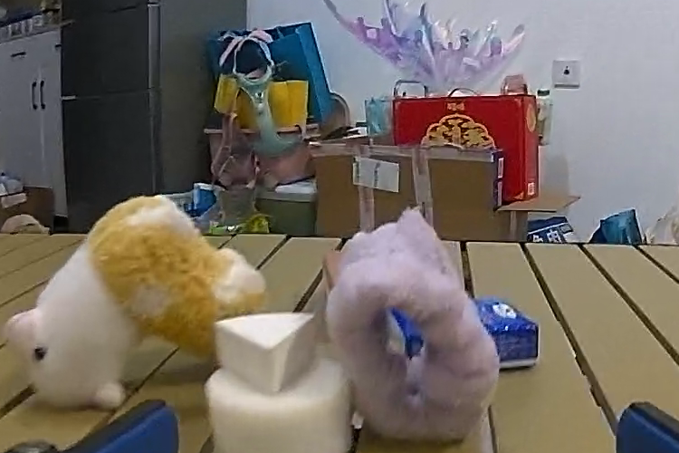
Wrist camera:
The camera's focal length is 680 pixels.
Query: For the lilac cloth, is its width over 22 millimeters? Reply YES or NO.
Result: YES
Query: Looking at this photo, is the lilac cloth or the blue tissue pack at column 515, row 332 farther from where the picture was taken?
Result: the blue tissue pack
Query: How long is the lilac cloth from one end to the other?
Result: 94 millimeters
